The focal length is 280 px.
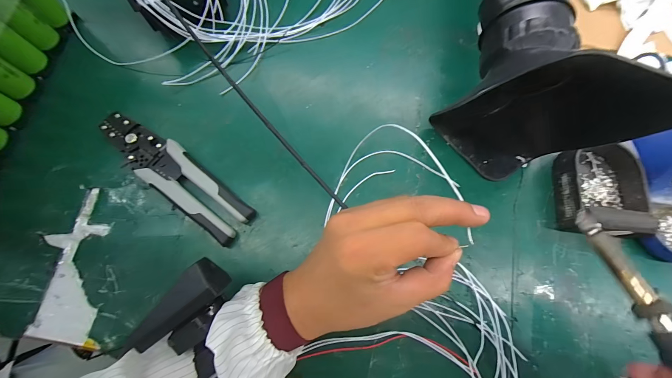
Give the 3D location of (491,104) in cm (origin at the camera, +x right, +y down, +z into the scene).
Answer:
(16.1, -8.8, 29.3)

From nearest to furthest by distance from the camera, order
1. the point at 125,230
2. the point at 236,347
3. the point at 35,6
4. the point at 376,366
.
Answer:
1. the point at 236,347
2. the point at 376,366
3. the point at 125,230
4. the point at 35,6

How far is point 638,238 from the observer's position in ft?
0.99

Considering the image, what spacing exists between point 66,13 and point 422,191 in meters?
0.50

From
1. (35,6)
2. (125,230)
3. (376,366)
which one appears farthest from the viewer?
(35,6)

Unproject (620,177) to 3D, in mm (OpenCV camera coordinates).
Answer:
(315, -12, 312)

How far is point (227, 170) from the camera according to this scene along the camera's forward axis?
0.31m

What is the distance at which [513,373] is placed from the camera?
0.26m

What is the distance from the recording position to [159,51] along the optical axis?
506 mm

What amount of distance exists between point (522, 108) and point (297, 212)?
256mm

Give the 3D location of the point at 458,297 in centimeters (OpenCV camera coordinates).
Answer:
(12.4, 10.9, 28.4)

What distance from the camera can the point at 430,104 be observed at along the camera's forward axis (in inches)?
13.63

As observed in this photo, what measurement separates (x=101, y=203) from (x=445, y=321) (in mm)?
376

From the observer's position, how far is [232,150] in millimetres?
317

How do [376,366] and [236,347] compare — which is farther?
[376,366]

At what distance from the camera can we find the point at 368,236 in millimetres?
164

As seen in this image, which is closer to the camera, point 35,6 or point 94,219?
point 94,219

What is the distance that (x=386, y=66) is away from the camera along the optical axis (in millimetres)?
360

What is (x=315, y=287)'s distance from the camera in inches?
7.50

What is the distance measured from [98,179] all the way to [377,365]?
1.144ft

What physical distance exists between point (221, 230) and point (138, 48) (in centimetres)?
38.2

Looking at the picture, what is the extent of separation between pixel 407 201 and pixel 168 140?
0.28m

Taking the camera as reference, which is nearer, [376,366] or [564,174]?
[376,366]
